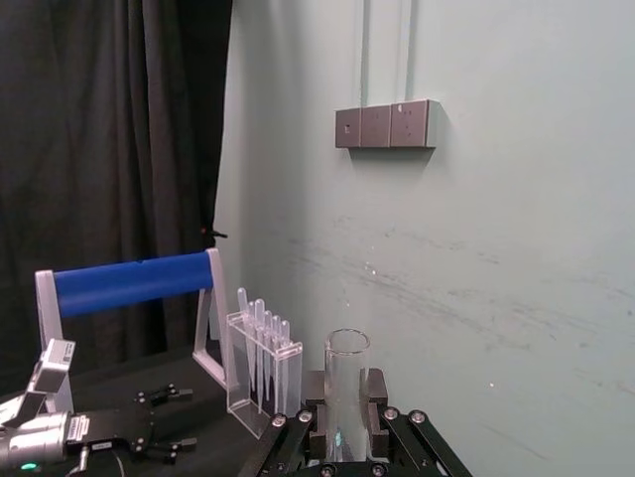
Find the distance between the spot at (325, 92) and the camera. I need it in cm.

100.0 cm.

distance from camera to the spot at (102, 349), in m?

1.202 m.

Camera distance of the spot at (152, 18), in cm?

96.4 cm.

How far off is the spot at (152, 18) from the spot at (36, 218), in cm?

67.7 cm.

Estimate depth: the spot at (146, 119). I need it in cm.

103.5 cm.

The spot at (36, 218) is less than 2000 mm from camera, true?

Yes.

